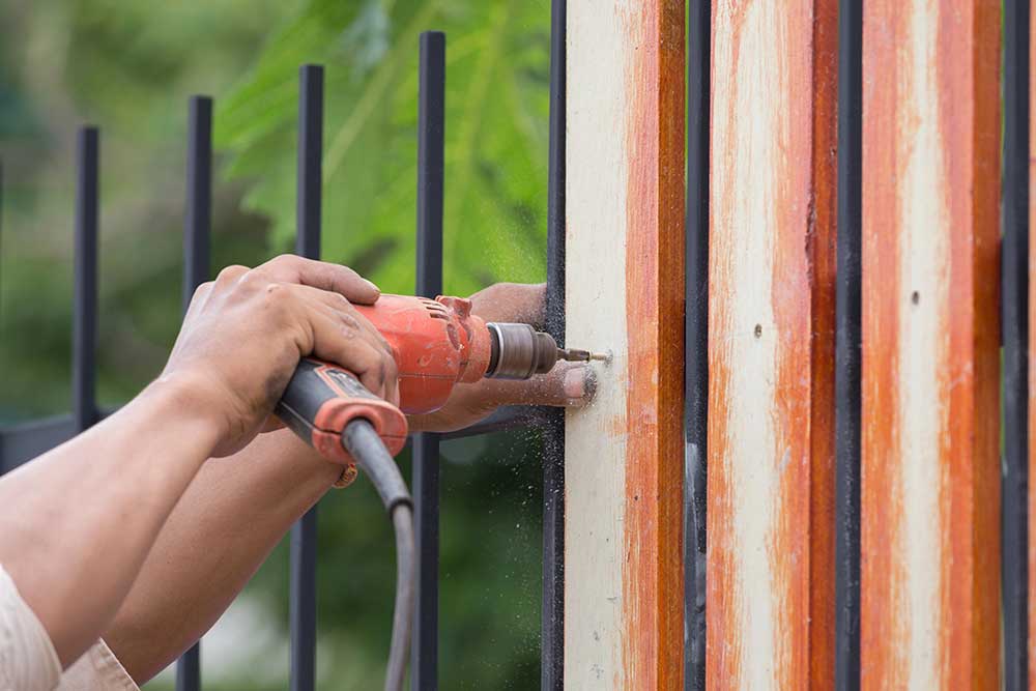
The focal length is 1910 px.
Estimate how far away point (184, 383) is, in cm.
129.2
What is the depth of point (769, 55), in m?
1.379
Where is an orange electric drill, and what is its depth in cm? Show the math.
Pixel: (420, 364)
Endpoints: (277, 413), (600, 354)
Apparent size = √((600 - 277)² + (413 - 354)²) = 328 px
Actual size ≈ 25.0 cm
Depth = focal length · actual size / apparent size = 1910 · 25.0 / 328 = 145.6 cm
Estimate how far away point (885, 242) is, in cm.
130.8
